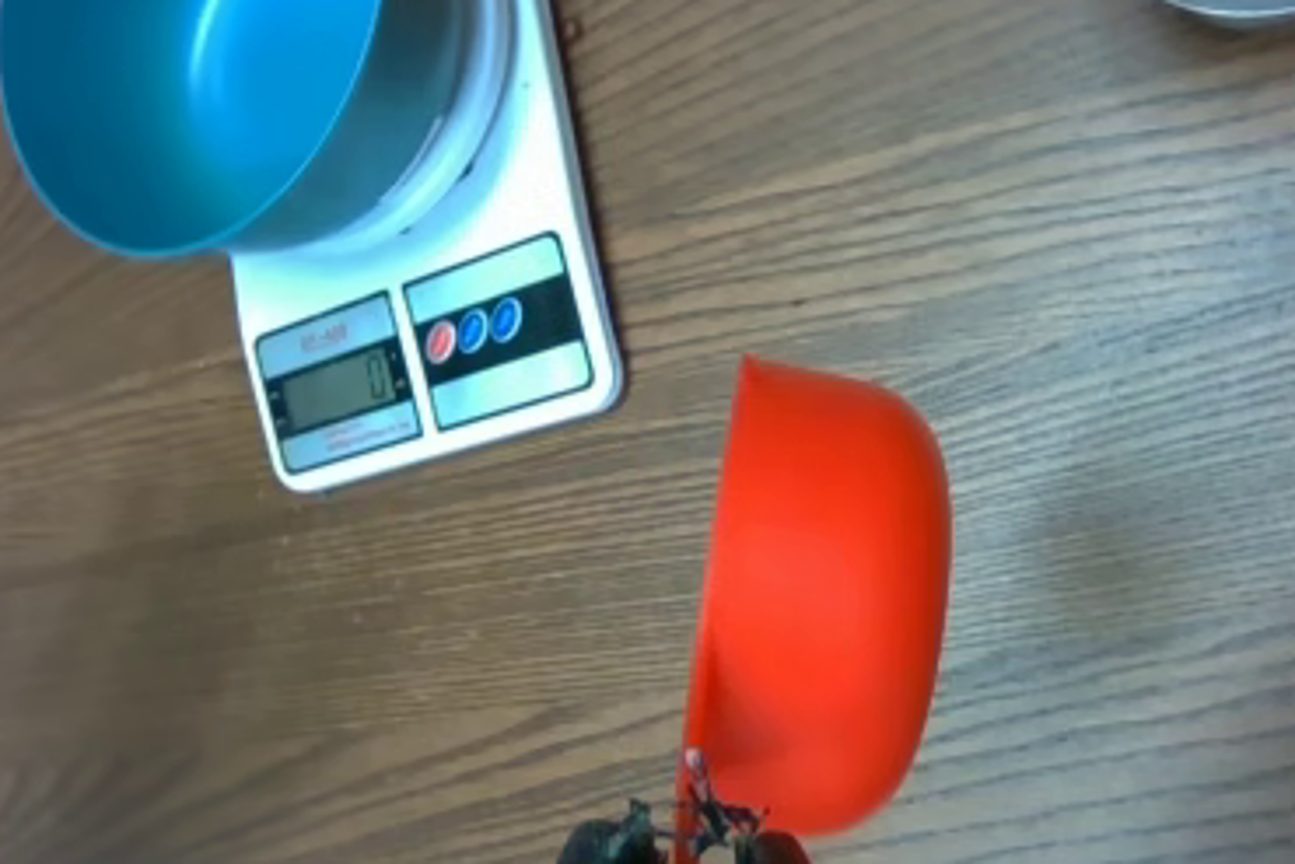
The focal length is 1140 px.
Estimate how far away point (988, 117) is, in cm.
35.0
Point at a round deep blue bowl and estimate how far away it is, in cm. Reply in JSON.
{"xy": [229, 22], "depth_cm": 42.1}
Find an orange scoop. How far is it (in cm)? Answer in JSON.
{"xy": [827, 554], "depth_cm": 12.4}
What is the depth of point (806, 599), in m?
0.12
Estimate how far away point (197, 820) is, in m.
0.47
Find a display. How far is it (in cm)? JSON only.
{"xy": [337, 390], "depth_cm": 42.6}
